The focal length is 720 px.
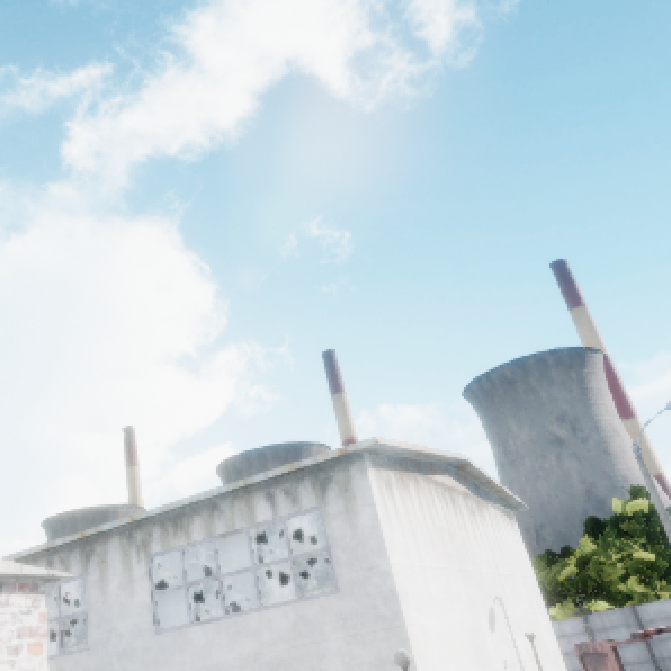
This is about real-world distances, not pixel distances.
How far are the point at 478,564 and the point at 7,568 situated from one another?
18539 mm

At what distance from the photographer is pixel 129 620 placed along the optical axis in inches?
778

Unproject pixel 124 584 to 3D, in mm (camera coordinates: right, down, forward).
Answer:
(-6140, 7190, 20151)

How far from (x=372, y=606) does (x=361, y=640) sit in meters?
0.79

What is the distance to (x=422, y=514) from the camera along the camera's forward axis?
20.9 meters

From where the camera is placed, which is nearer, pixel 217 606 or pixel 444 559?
pixel 444 559

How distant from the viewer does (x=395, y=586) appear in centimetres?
1713

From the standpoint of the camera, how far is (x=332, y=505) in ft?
60.0

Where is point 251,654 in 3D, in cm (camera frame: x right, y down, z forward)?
(-225, 797, 1805)

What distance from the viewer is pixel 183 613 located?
123ft

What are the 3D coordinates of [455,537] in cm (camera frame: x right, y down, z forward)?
(344, 624, 2314)

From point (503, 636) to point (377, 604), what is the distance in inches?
330

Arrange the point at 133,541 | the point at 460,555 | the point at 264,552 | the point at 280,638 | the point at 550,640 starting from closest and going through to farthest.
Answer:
the point at 280,638 < the point at 133,541 < the point at 460,555 < the point at 550,640 < the point at 264,552

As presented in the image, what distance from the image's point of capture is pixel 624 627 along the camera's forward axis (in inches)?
1768

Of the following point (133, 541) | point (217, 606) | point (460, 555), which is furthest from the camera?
point (217, 606)

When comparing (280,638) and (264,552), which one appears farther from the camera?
(264,552)

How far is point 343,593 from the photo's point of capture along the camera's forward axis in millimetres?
17560

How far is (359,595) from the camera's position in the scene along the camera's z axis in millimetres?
17394

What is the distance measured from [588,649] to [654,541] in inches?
1677

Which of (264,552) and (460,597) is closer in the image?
(460,597)

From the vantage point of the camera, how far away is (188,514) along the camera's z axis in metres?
20.0

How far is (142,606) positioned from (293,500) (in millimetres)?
5441

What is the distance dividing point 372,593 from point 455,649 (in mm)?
3528
